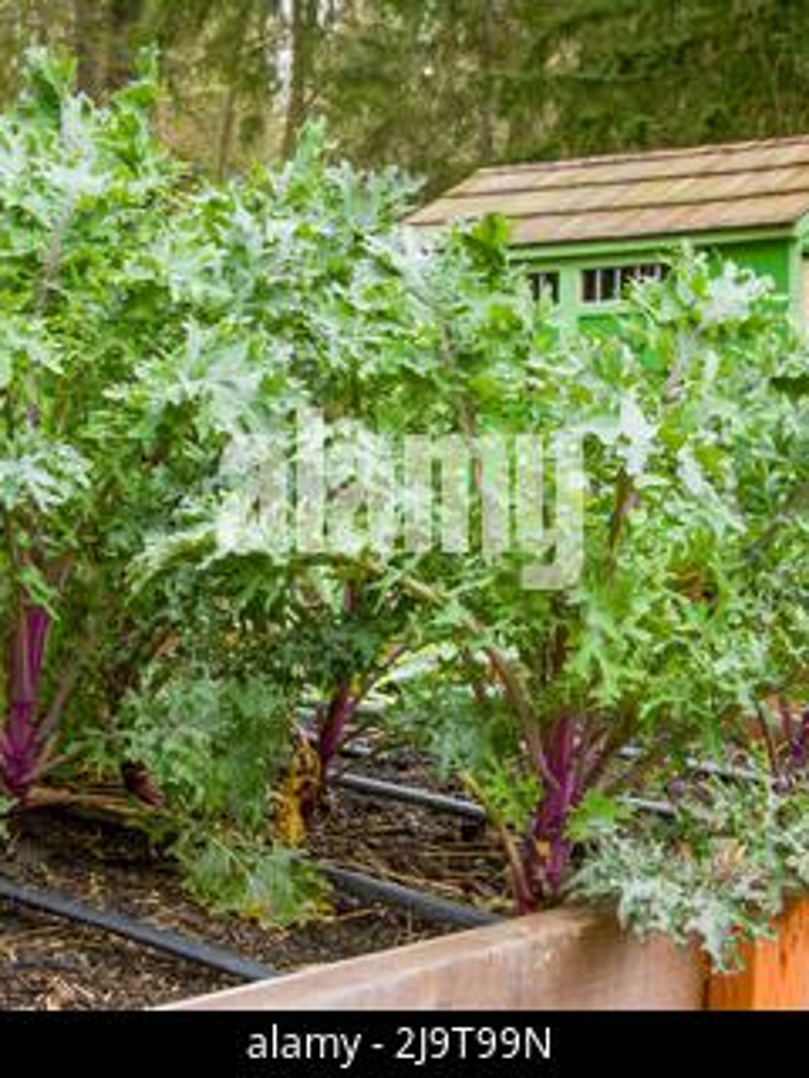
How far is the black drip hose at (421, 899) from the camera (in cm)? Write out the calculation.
Endpoints: (321, 867), (499, 920)
Real size: about 25.3 cm
Size in pixels = sqrt((499 - 321)^2 + (920 - 867)^2) = 186 px
Focal length: about 1700 px
Depth = focal length * real size / size in pixels = 1700 * 25.3 / 186 = 231.2 cm
